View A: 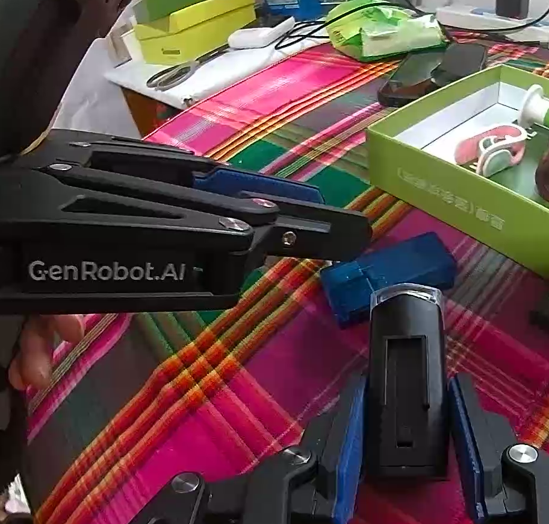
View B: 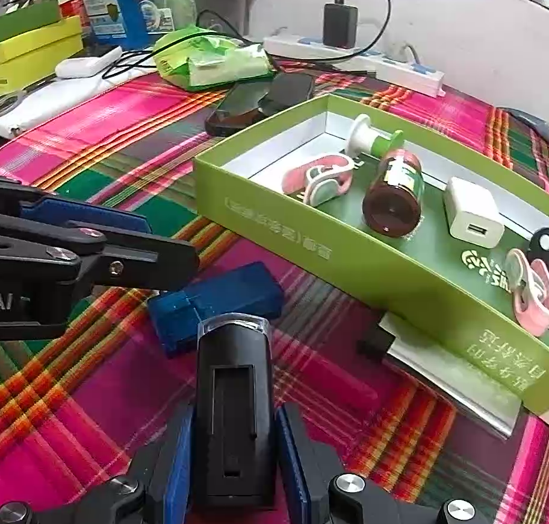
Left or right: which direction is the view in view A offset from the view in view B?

left

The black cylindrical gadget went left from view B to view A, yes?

no

